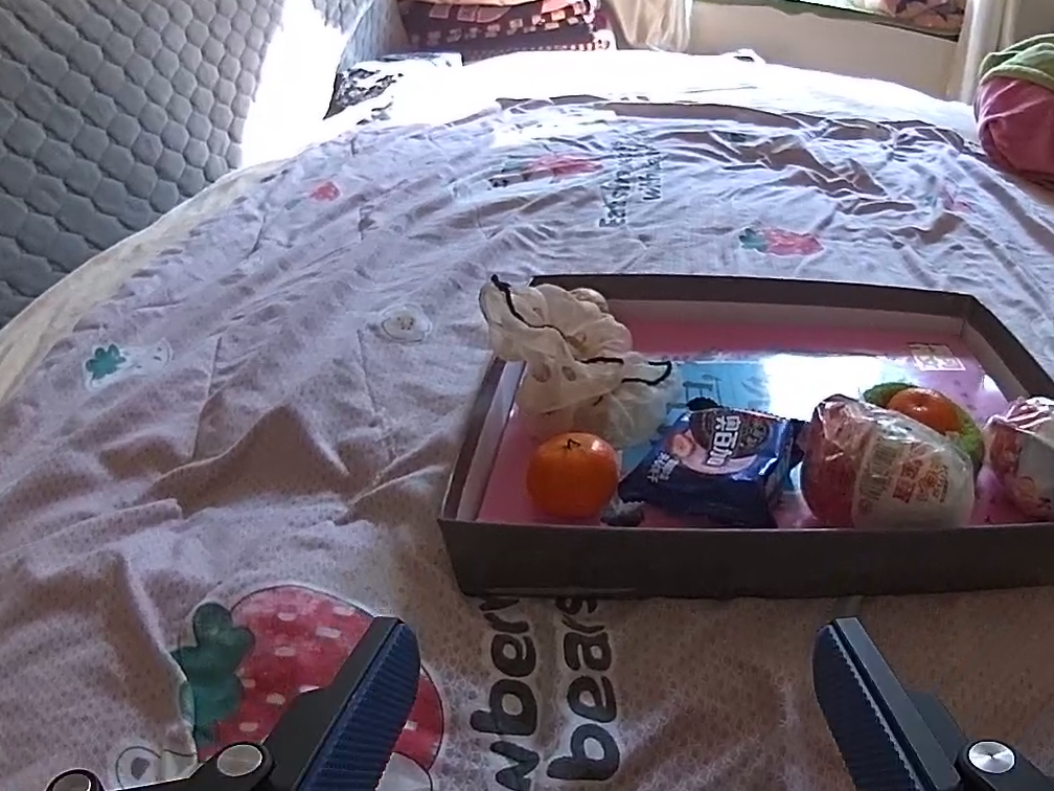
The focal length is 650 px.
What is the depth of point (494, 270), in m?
0.457
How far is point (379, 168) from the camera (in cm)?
64.0
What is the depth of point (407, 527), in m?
0.271
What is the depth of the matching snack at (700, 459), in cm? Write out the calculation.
Real size: about 5.7 cm
Edges: (648, 448), (783, 478)
Apparent size = sqrt((783 - 648)^2 + (478 - 448)^2) = 138 px
Distance from the camera = focal length * real size / apparent size = 650 * 5.7 / 138 = 26.8 cm
